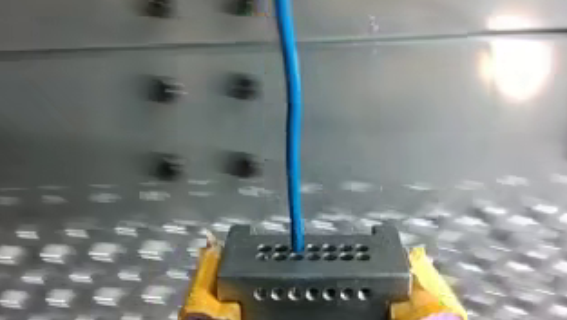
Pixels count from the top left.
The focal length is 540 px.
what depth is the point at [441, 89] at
204 mm.
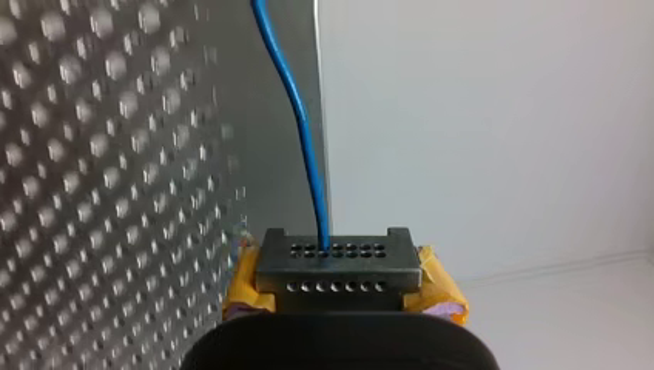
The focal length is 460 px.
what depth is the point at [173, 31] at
207 mm.
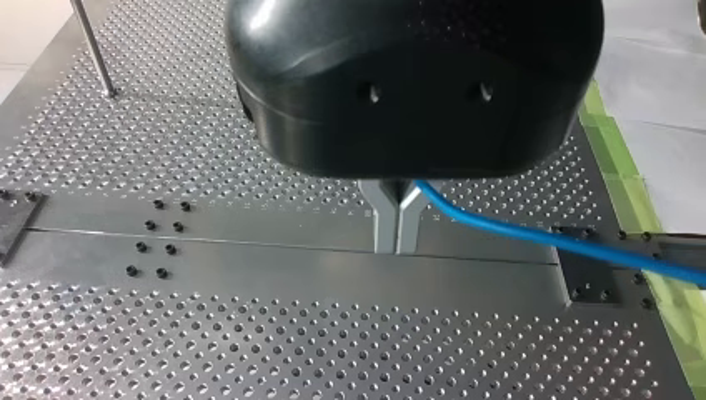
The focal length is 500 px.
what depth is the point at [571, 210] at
603 mm.
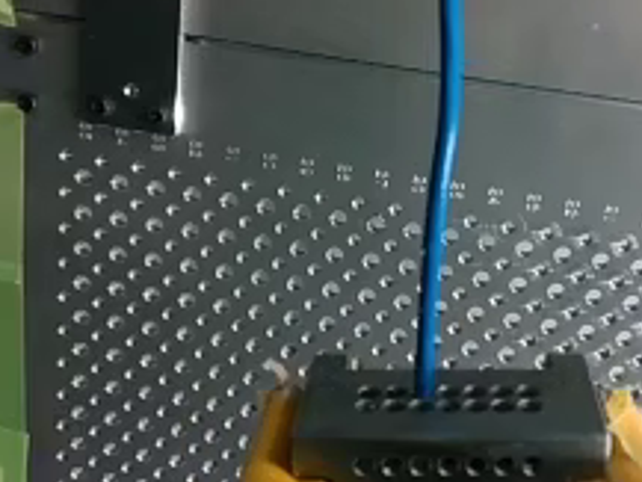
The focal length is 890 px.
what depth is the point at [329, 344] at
494 mm.
